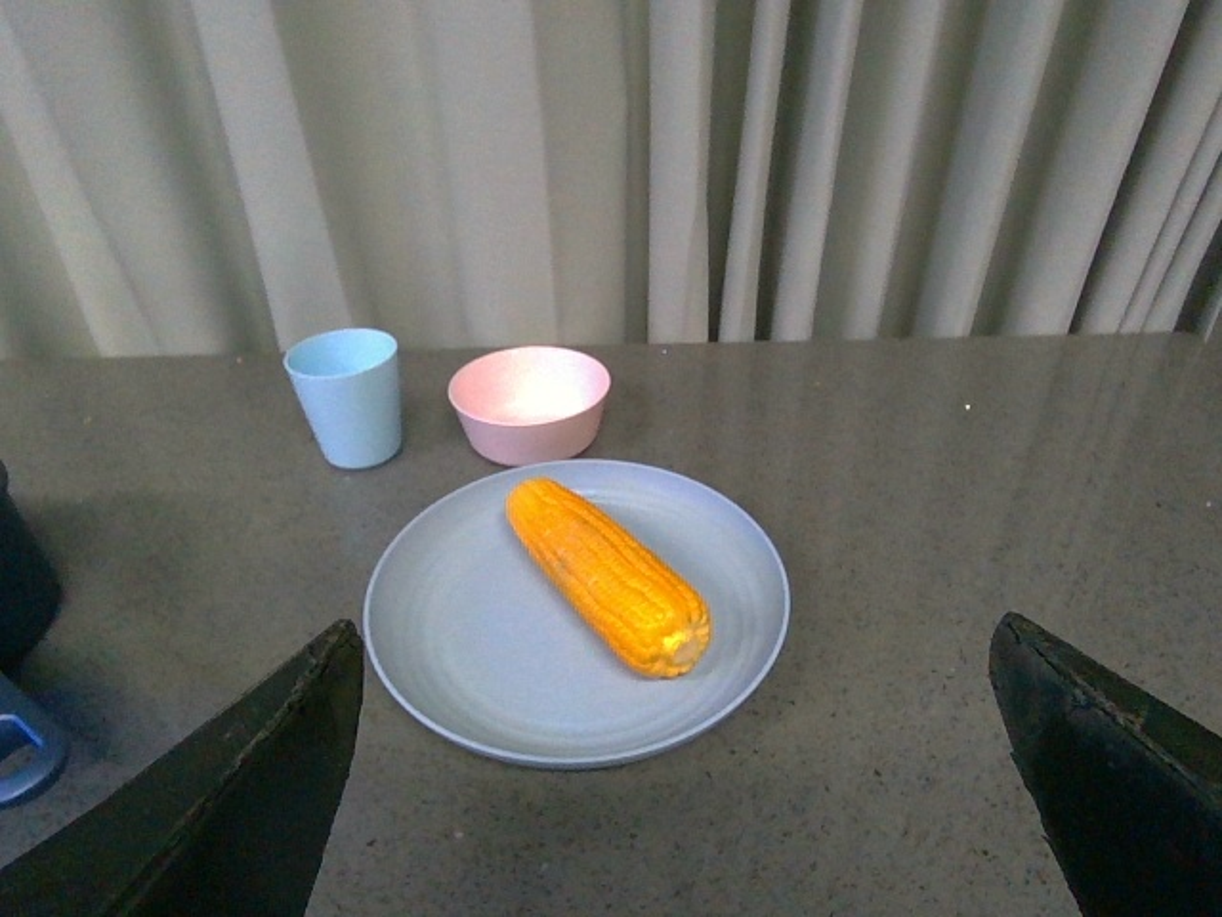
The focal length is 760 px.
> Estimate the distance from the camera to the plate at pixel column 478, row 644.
40.3 cm
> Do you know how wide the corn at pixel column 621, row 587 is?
4.8 cm
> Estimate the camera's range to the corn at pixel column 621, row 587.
38.0 cm
